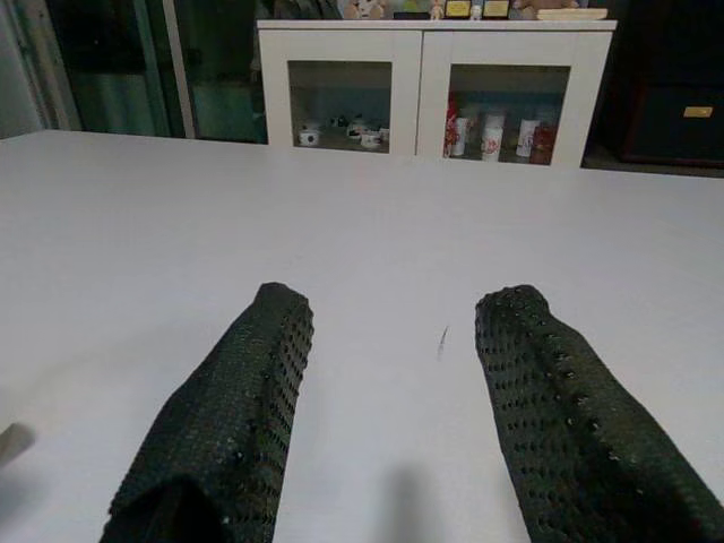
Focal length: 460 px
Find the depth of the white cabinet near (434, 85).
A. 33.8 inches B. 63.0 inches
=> A.
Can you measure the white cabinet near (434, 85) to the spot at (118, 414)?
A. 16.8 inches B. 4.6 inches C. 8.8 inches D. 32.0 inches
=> D.
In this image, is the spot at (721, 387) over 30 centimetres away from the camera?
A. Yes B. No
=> B.
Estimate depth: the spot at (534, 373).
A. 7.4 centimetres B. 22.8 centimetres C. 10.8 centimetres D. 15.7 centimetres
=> A.
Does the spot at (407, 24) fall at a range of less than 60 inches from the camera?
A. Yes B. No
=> A.
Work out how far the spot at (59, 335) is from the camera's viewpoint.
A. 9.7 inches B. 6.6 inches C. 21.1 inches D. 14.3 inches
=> A.
